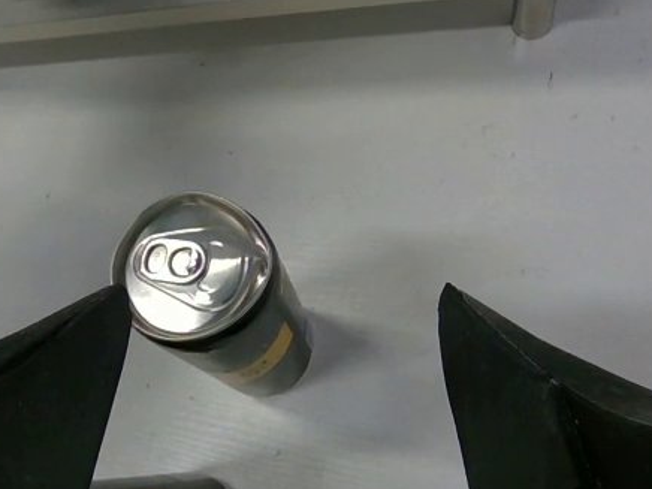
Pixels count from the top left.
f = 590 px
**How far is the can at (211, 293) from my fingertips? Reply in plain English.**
Distance from the claw tips to the can at (211, 293) is estimated at 0.052m.

